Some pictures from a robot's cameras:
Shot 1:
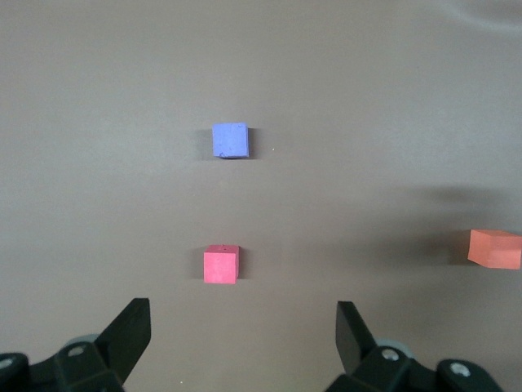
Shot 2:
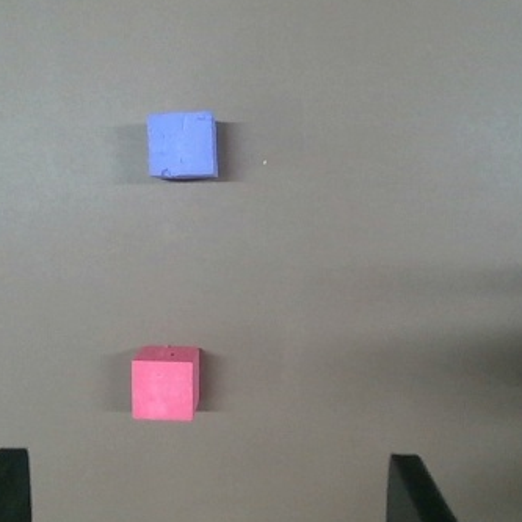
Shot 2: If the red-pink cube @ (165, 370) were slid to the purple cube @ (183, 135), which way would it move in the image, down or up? Up
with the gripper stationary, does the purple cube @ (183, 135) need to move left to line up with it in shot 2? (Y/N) N
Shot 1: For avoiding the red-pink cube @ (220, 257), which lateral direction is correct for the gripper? Right
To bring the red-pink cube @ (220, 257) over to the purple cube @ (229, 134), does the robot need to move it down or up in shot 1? Up
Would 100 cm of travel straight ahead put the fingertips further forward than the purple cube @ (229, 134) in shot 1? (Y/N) Y
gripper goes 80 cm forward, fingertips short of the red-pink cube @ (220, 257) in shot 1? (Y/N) N
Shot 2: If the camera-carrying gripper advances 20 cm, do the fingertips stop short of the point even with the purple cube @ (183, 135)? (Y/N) Y
